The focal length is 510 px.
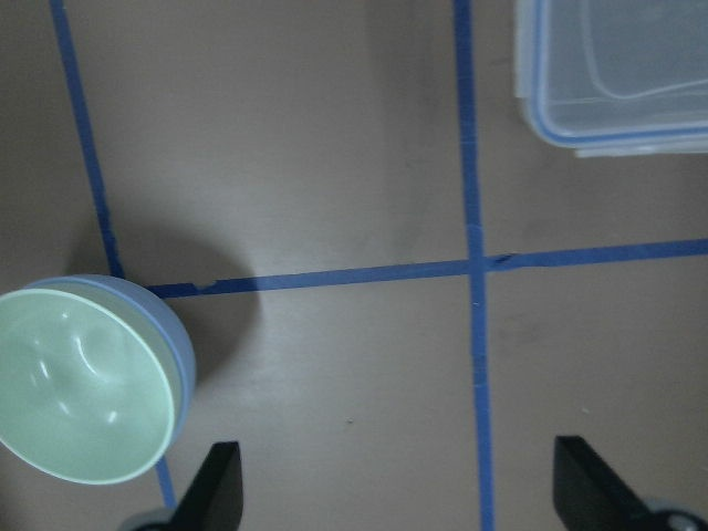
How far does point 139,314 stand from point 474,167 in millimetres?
216

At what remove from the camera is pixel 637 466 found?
34.7 centimetres

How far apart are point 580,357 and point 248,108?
0.263 m

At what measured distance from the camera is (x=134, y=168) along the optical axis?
33.6 cm

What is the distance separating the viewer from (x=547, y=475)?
1.176 feet

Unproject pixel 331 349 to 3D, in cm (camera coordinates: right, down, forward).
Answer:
(-1.7, 5.7, 35.4)

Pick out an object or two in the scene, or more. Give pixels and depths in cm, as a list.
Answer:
- green bowl (82,381): 36.3 cm

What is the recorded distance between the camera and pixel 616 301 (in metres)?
0.319

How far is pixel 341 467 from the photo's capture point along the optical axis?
378 mm

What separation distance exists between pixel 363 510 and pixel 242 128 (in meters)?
0.287

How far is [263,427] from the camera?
0.377 m

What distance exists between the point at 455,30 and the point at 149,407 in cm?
30.6

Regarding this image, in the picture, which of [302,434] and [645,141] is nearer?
[645,141]

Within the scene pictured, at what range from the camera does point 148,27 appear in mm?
311

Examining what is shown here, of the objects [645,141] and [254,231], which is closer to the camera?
[645,141]

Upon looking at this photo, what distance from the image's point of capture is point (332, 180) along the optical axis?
0.322 metres

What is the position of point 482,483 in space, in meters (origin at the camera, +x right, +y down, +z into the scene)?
(0.090, 0.156, 0.367)

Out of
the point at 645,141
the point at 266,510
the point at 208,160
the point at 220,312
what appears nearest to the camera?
the point at 645,141
